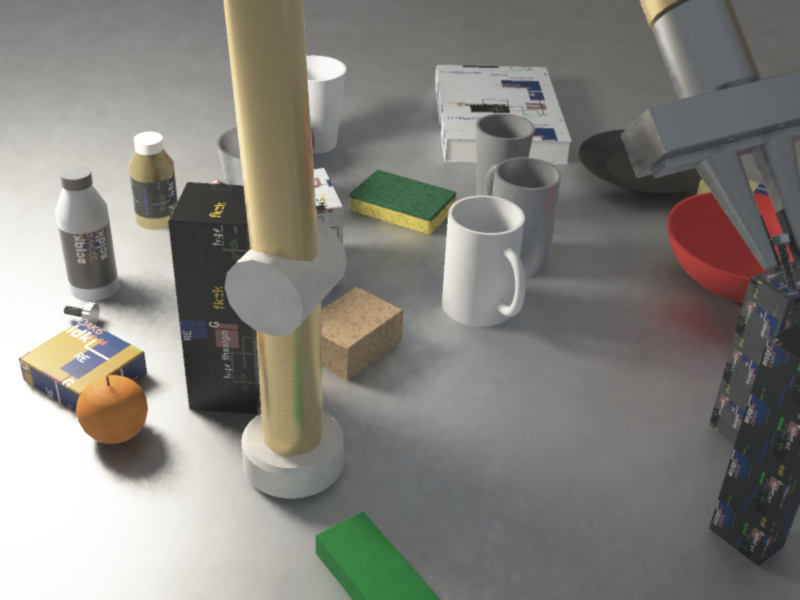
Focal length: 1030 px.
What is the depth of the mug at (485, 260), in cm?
106.2
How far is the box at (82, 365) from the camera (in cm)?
92.3
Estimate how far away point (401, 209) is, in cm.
120.0
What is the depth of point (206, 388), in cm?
92.6
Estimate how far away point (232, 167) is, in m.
1.154
